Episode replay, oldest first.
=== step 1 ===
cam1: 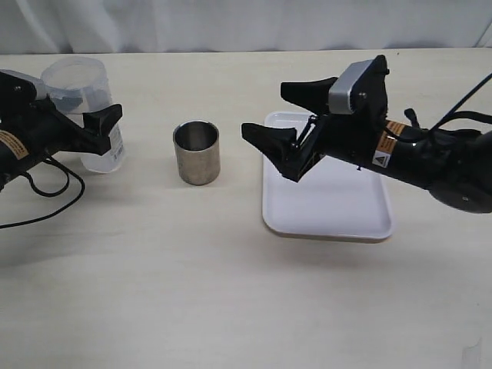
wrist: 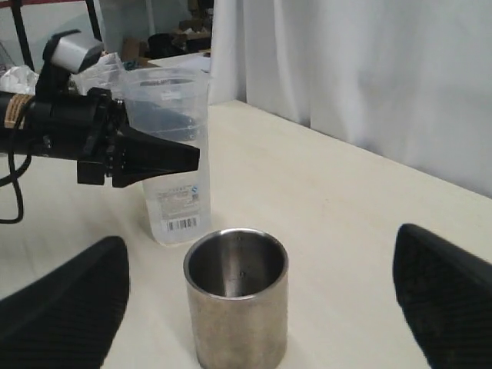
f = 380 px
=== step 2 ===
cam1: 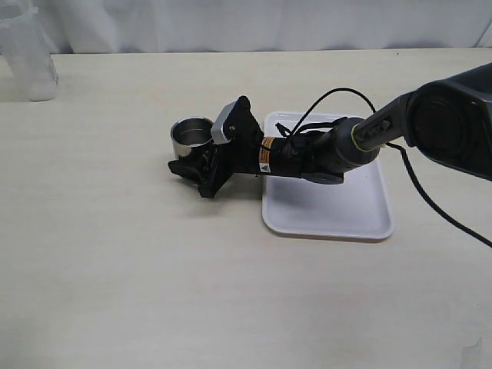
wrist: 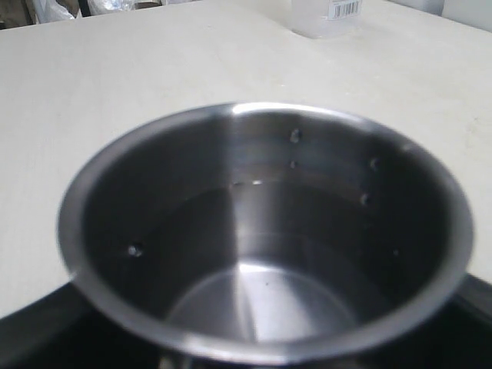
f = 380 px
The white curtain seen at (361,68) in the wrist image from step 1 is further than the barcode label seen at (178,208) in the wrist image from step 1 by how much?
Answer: about 18.6 centimeters
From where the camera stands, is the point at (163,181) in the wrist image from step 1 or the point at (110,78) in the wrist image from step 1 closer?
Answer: the point at (163,181) in the wrist image from step 1
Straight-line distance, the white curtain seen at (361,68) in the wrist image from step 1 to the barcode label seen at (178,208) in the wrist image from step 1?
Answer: about 35.4 centimeters
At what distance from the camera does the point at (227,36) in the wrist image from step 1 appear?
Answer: about 73.8 centimeters
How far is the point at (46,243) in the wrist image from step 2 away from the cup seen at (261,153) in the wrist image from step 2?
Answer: about 11.6 centimeters
